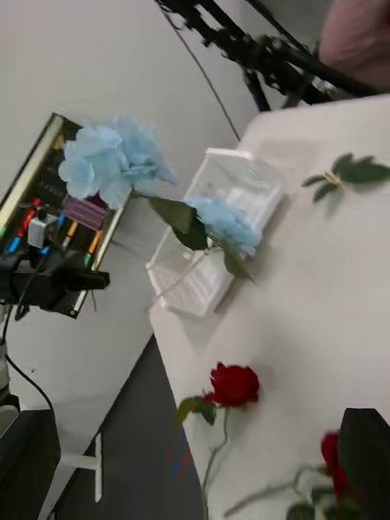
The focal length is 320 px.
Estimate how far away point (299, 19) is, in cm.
219.5
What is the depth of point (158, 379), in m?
2.563
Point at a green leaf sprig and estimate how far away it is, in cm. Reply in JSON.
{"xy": [347, 168], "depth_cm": 53.7}
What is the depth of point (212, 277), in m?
0.788
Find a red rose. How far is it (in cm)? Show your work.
Location: (233, 385)
Edges: (211, 382), (258, 390)
Span in pixels = √((258 - 211)² + (390 - 382)²) = 48 px
Actual span ≈ 7.9 cm
Distance = focal length × actual span / span in pixels = 320 × 7.9 / 48 = 52.7 cm
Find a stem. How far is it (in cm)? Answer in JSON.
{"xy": [214, 452], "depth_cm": 54.6}
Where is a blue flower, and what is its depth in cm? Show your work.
Location: (218, 219)
Edges: (214, 237), (231, 206)
Span in pixels = √((231 - 214)² + (237 - 206)²) = 35 px
Actual span ≈ 7.0 cm
Distance = focal length × actual span / span in pixels = 320 × 7.0 / 35 = 64.0 cm
